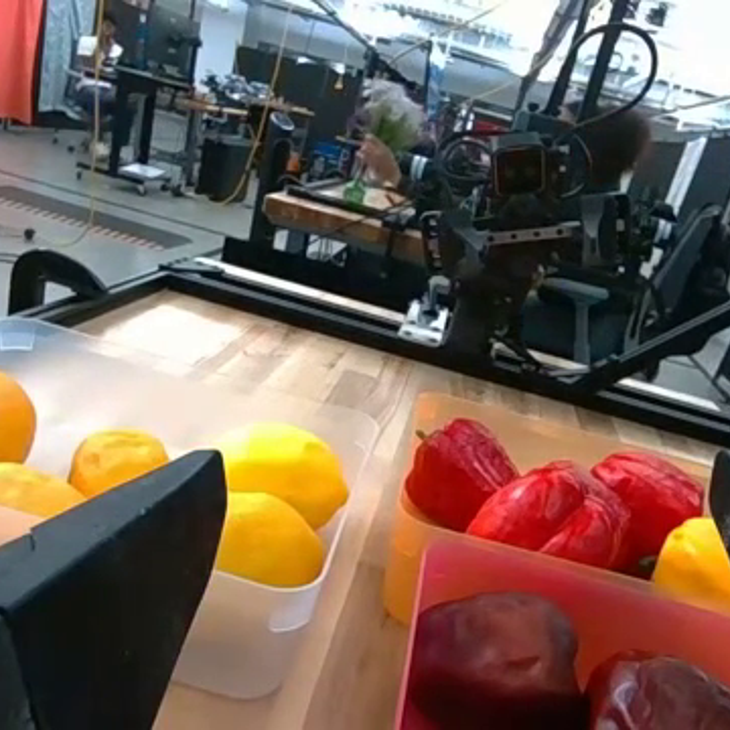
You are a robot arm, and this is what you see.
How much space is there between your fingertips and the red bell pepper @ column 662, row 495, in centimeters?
Roughly 35.8 centimetres.

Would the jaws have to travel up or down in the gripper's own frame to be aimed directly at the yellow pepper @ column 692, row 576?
Down.

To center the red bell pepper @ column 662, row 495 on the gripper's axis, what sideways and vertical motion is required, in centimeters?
Right by 15.0 centimetres and down by 16.8 centimetres.

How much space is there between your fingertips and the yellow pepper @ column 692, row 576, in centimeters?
Roughly 31.7 centimetres.

